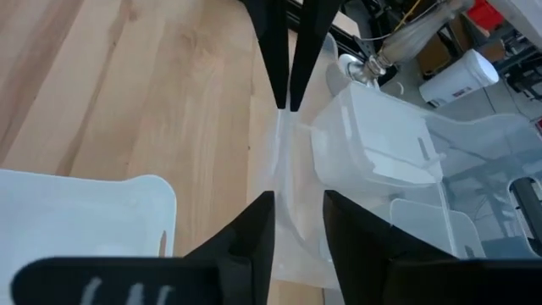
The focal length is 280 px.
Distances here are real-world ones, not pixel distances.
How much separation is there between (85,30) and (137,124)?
13.2 cm

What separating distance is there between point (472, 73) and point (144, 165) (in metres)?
3.316

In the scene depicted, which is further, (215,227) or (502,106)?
(502,106)

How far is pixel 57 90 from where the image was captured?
0.906 feet

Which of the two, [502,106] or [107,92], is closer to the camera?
[107,92]

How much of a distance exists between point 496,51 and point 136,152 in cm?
387.8

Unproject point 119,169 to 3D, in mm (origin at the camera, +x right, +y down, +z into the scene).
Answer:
(-153, 15, 279)

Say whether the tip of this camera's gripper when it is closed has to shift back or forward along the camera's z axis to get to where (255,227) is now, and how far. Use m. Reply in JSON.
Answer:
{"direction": "back", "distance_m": 0.037}

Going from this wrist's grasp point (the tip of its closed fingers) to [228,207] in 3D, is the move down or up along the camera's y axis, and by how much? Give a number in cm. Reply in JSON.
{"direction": "down", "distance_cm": 4.5}

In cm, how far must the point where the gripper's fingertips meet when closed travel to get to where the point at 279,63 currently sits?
6.0

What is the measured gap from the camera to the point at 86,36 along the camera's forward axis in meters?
0.317

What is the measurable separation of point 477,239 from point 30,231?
507 millimetres

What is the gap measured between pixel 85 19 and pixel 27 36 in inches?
2.55

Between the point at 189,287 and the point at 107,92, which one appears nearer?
the point at 189,287

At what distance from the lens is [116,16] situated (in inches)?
13.75

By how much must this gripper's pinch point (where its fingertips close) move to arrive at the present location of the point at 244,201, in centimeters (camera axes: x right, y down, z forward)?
(-4.3, 3.9, 23.4)

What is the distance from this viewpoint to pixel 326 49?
1.936 feet

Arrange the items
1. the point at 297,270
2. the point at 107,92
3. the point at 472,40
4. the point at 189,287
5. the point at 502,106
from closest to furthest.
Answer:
the point at 189,287 → the point at 107,92 → the point at 297,270 → the point at 472,40 → the point at 502,106

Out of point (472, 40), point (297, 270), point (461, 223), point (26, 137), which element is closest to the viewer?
point (26, 137)

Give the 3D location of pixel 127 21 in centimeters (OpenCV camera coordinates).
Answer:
(-18.6, -17.3, 35.5)

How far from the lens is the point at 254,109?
415 mm

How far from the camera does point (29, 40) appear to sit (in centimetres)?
28.1

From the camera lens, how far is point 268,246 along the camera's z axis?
0.077 m

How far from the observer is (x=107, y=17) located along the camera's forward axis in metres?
0.342

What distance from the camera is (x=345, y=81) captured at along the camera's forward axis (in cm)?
52.8

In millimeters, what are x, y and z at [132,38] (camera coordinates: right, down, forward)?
(-176, -148, 349)

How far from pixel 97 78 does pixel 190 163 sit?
0.457 ft
